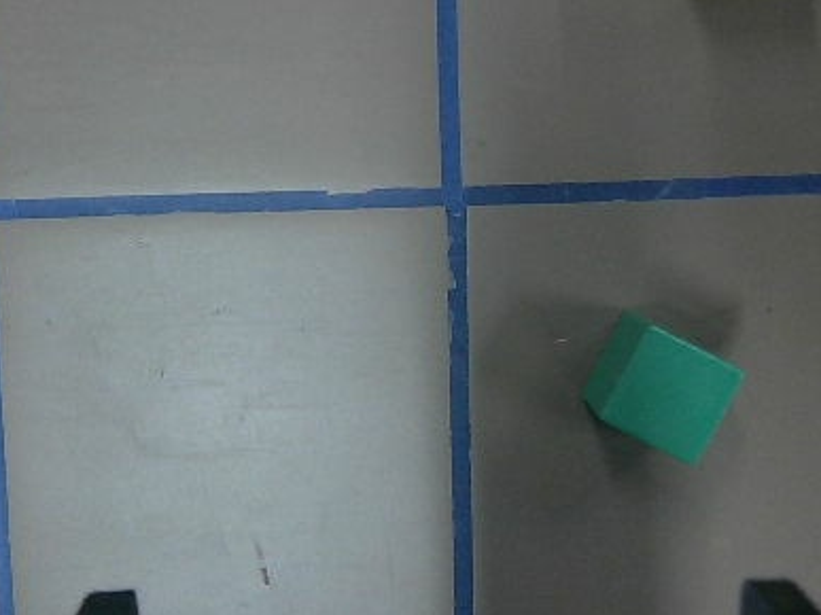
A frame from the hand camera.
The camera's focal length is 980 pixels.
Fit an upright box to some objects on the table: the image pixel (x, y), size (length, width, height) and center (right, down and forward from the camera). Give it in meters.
- green cube: [652, 384], [0.054, 0.049, 0.052], [0.114, 0.034, 0.478] m

